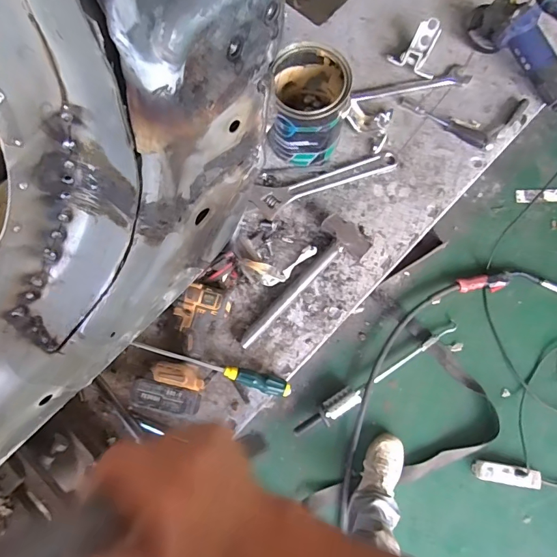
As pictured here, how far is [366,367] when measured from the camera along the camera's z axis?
4.286 ft

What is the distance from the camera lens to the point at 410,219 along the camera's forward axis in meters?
0.873

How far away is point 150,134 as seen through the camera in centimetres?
23.7

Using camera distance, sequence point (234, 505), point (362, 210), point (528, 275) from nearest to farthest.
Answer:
point (234, 505) → point (362, 210) → point (528, 275)

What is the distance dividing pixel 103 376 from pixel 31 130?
599 mm

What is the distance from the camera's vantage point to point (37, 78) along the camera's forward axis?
24.3 cm

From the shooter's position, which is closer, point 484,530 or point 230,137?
point 230,137

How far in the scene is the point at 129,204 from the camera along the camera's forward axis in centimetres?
29.7

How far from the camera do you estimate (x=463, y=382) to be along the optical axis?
1.267 meters

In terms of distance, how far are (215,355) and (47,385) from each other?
423 millimetres

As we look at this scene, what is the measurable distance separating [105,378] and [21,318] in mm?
445

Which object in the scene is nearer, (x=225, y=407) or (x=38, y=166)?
(x=38, y=166)

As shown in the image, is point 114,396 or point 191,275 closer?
point 191,275

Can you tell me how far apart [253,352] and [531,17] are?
2.911 ft

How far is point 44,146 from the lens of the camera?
272 millimetres

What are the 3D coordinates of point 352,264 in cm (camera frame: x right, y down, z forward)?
(14.9, -2.6, 84.7)

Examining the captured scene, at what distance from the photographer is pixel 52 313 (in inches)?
13.70

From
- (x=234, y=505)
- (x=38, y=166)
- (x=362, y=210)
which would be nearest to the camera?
(x=234, y=505)

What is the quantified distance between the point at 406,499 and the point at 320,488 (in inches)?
10.29

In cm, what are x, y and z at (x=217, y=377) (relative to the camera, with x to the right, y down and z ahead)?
(-11.9, 19.2, 77.5)

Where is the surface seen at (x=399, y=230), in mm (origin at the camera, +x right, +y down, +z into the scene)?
(247, -96, 867)

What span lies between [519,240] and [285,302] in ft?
3.373

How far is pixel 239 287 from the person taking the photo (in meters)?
0.830
